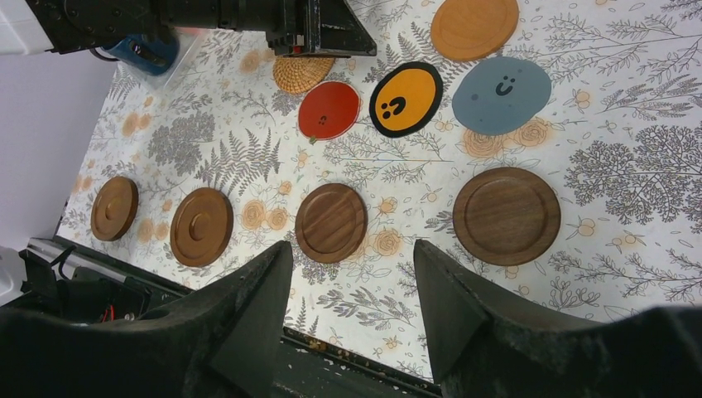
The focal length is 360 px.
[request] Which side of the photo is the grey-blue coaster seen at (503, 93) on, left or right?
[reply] Right
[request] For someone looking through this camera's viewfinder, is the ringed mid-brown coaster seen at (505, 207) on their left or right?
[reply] Right
